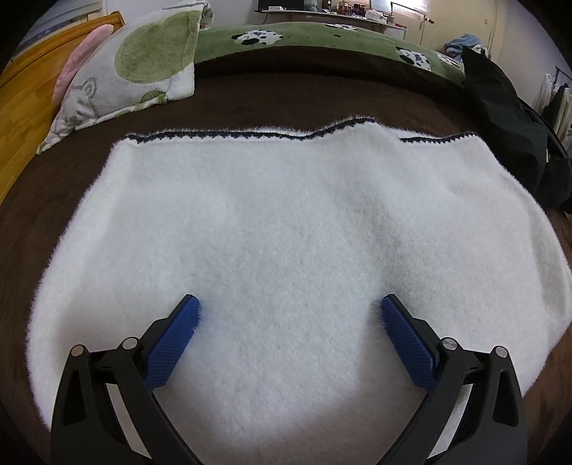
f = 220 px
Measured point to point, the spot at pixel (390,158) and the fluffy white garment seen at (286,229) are 0.113 m apart.
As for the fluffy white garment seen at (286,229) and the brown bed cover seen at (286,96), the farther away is the brown bed cover.
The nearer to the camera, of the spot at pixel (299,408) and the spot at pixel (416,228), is the spot at pixel (299,408).
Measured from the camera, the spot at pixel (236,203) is 0.151 m away.
